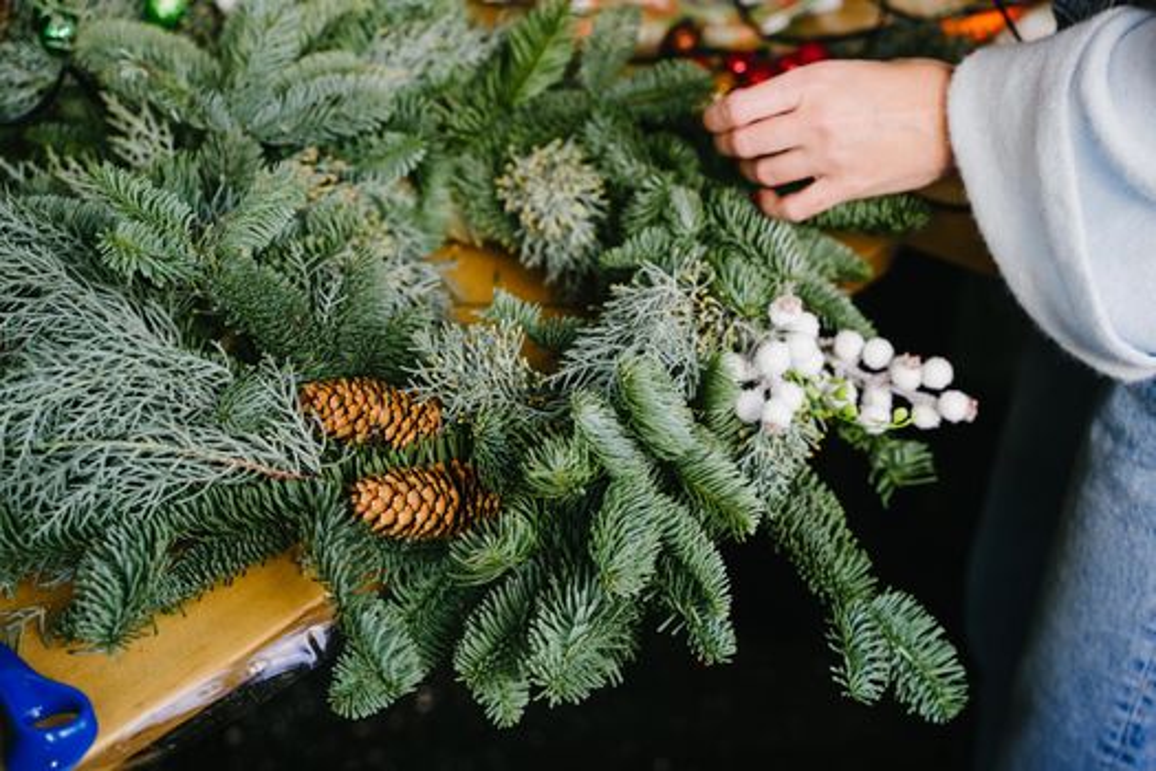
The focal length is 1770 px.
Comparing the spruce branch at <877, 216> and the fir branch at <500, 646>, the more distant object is the spruce branch.
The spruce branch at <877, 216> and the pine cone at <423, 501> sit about 31 centimeters from each other.
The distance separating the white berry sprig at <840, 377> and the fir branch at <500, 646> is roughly 21 centimeters.
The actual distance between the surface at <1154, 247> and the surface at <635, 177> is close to 26 centimeters.
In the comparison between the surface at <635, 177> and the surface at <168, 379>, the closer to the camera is the surface at <168, 379>.
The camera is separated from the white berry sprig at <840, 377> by 84 centimeters.
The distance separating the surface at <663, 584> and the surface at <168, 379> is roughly 24 centimeters.
